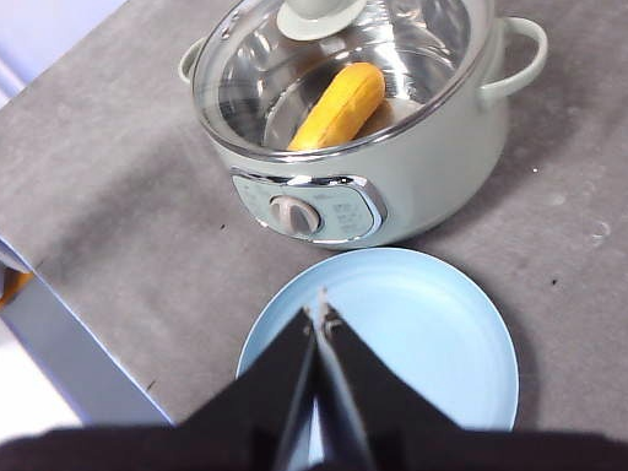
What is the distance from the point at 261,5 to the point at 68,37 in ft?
3.730

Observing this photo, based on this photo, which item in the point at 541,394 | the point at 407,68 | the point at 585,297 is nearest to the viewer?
the point at 541,394

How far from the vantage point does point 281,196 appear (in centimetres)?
39.7

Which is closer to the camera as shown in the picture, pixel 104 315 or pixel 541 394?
pixel 541 394

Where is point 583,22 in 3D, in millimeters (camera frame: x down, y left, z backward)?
(-207, -261, -529)

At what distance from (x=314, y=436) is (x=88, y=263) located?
1.148 feet

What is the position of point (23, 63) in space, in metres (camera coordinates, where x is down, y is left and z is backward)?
(-0.429, 0.720, -1.370)

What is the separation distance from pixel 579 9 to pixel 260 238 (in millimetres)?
387

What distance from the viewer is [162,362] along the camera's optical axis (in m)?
0.475

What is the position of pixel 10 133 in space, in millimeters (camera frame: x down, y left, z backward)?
(-139, 411, -752)

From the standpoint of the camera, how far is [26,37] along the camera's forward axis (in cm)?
134.5

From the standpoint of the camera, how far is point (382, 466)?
0.227ft

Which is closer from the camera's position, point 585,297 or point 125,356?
point 585,297

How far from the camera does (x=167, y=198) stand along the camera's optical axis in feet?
1.923

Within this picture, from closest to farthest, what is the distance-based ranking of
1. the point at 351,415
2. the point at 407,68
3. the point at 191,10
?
the point at 351,415 < the point at 407,68 < the point at 191,10

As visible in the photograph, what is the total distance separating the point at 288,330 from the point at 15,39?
4.910 feet

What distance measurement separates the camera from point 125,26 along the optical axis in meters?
0.817

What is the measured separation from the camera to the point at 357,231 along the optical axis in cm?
40.8

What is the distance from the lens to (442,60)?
1.572ft

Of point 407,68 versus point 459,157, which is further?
point 407,68

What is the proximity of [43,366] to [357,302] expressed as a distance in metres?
0.313

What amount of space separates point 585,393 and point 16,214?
609 millimetres

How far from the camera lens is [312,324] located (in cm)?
11.8
